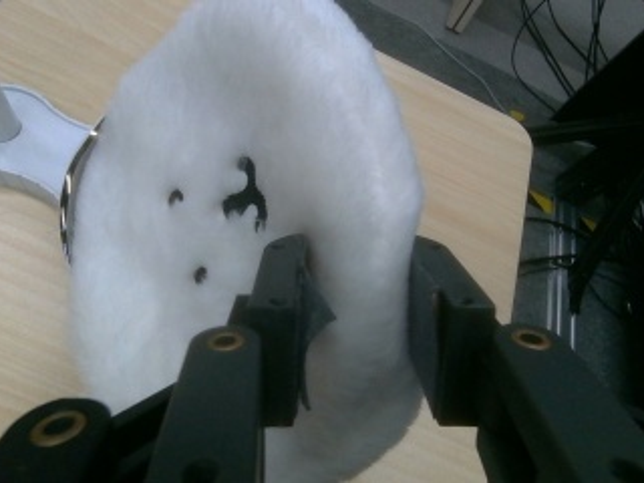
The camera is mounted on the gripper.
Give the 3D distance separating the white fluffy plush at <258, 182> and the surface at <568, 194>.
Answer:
1.294 m
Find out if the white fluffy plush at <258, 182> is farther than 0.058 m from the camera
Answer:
Yes
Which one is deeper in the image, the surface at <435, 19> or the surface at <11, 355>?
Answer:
The surface at <435, 19>
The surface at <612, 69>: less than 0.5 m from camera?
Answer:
No
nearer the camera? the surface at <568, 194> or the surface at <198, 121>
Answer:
The surface at <198, 121>
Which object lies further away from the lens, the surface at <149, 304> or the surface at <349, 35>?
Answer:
The surface at <149, 304>
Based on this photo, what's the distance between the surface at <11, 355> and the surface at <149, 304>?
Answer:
0.123 m
